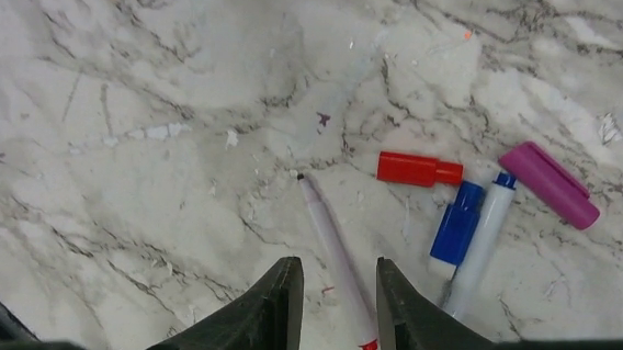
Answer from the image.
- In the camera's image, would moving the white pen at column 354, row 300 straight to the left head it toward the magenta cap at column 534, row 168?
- No
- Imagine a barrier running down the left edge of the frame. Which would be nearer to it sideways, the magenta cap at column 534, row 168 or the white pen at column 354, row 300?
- The white pen
